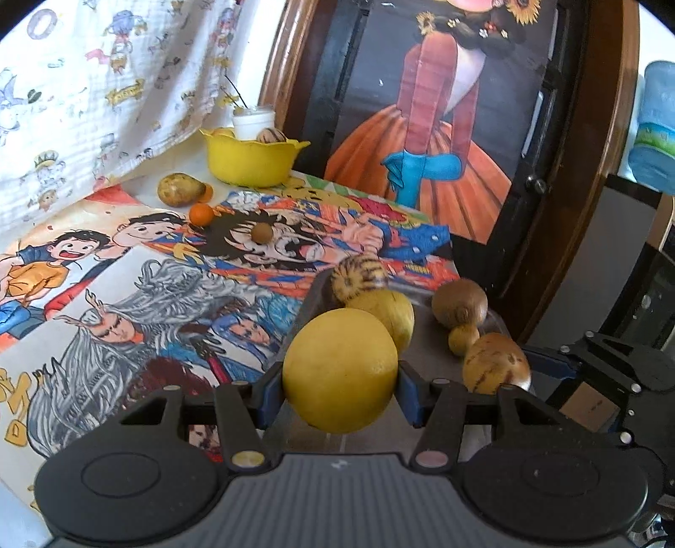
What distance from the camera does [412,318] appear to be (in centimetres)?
22.4

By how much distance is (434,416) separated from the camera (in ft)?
0.268

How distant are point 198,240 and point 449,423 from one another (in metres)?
0.335

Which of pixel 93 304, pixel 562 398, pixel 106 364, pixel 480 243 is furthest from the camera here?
pixel 480 243

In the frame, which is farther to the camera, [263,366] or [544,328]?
[544,328]

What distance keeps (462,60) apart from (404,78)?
199 millimetres

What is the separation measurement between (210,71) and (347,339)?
584mm

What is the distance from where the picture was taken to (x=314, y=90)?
2.578 ft

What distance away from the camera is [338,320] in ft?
0.430

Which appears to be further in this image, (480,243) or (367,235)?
(480,243)

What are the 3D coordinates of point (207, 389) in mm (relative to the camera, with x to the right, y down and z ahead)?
(-75, 55, 161)

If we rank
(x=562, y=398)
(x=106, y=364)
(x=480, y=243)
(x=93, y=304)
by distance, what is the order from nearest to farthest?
(x=106, y=364) → (x=93, y=304) → (x=562, y=398) → (x=480, y=243)

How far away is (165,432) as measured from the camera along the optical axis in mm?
65

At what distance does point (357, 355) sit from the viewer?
11.9cm

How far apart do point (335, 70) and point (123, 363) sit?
923 mm

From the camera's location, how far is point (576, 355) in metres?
0.165

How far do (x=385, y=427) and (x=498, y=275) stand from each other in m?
1.047

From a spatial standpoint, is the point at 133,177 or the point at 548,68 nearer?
the point at 133,177

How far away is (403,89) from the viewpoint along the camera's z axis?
768 millimetres

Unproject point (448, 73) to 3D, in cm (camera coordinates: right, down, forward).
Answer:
(32.5, -65.7, 72.6)

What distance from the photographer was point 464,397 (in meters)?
0.094

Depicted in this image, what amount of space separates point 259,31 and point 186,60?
290 millimetres

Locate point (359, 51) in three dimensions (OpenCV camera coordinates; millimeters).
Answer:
(56, -705, 715)
